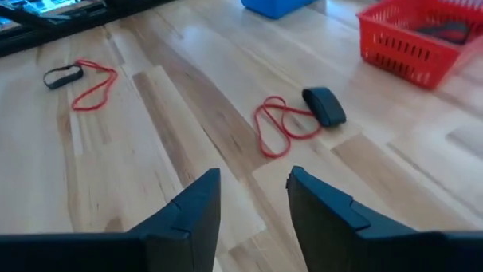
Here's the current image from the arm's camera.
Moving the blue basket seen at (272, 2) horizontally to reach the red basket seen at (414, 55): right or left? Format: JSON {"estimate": "right"}
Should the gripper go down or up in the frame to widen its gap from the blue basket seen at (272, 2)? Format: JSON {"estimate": "down"}
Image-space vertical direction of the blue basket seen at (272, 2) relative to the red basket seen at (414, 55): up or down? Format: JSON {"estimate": "up"}
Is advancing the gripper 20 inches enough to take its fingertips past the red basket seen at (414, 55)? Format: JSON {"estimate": true}
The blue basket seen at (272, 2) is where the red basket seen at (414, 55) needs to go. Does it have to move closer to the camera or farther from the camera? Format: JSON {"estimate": "farther"}
